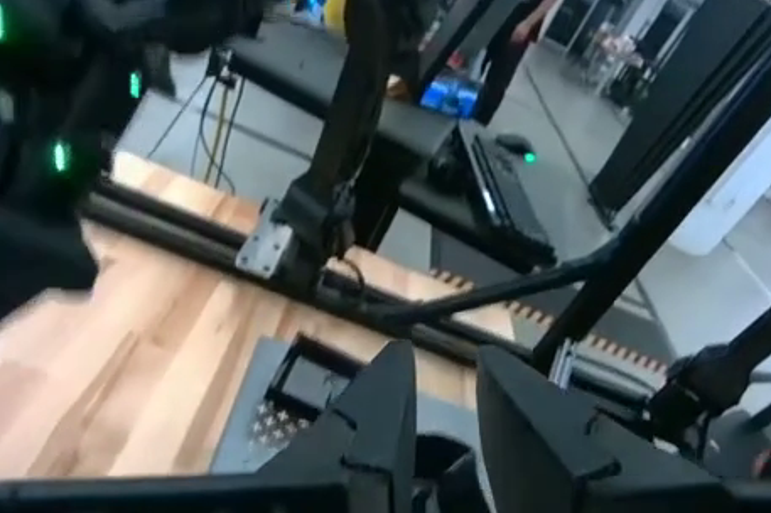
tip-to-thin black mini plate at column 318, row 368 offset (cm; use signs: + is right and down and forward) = (-7.6, +15.6, +26.9)
